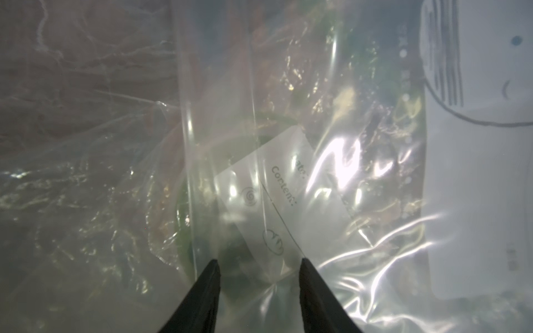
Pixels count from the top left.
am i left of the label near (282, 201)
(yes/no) Yes.
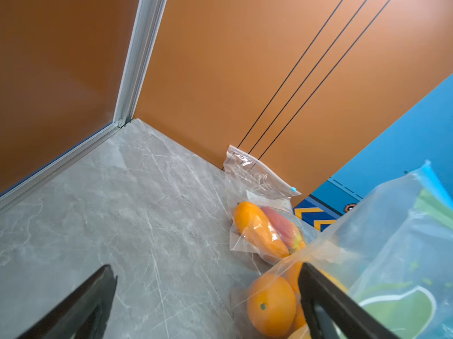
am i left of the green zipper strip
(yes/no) Yes.
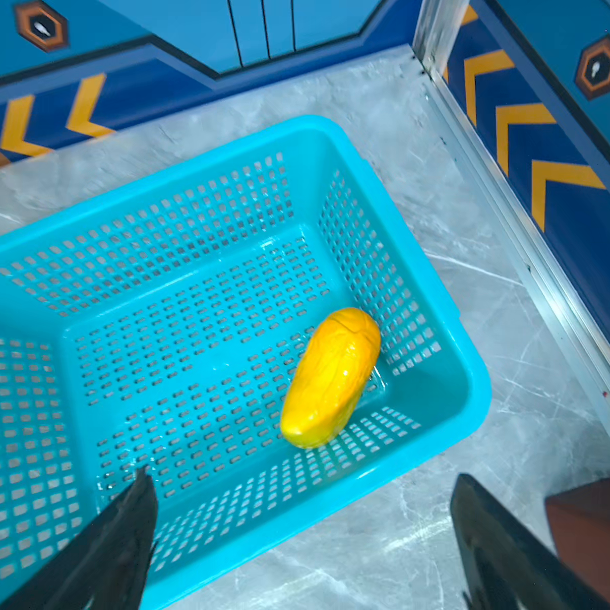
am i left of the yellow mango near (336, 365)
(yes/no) Yes.
